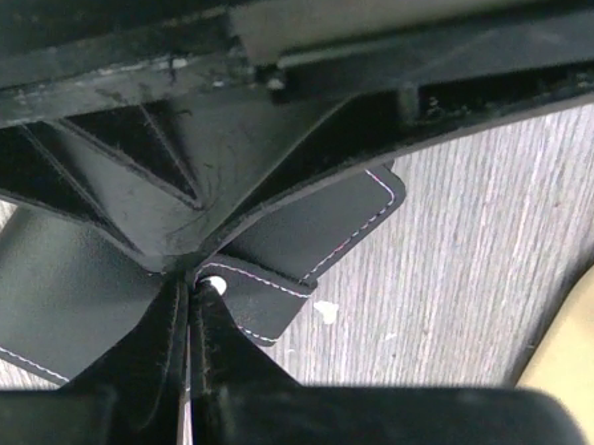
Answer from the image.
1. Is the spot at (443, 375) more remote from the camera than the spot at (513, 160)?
Yes.
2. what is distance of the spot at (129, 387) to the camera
7.7 cm.
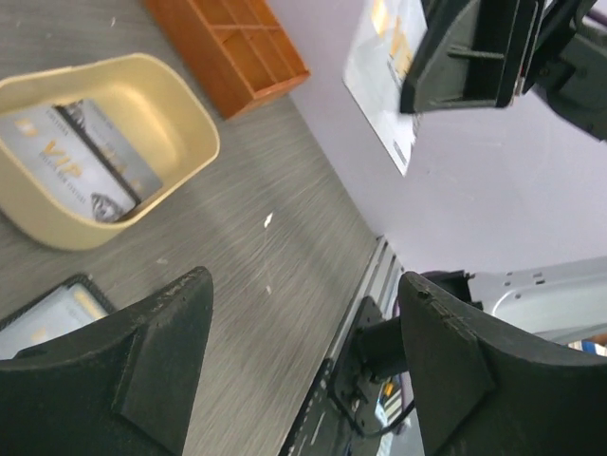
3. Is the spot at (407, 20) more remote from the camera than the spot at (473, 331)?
Yes.
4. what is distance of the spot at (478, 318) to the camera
9.5 cm.
